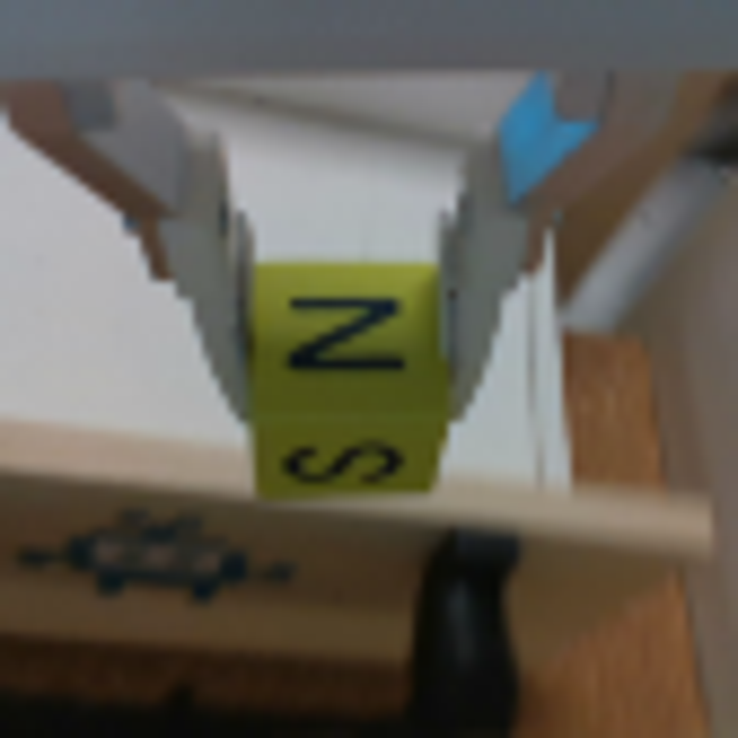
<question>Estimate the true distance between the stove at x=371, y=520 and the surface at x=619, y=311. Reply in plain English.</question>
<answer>This photo doesn't show any stove.</answer>
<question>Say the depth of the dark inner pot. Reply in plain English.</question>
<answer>I can't see the dark inner pot here.</answer>
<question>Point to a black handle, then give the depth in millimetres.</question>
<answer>x=461, y=628, 276 mm</answer>
